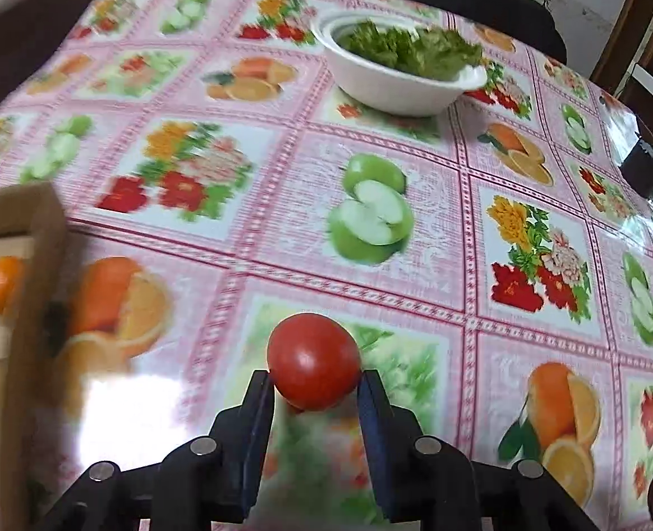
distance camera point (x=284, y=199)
It's roughly 195 mm from the lens.
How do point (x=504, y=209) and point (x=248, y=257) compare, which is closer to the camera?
Point (x=248, y=257) is closer.
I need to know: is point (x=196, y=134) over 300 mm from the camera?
no
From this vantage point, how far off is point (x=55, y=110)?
It's roughly 228 mm from the lens.
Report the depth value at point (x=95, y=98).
It's about 240 mm away.
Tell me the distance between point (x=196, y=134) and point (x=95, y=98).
~138 mm
